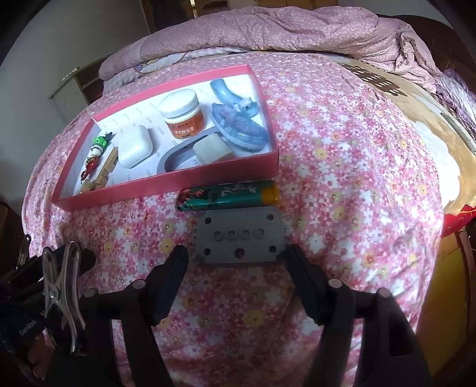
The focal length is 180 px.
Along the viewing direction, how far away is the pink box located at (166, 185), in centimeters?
approximately 14.5 centimeters
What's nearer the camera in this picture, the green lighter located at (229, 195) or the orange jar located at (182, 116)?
the green lighter
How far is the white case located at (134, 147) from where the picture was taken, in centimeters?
approximately 16.9 centimeters
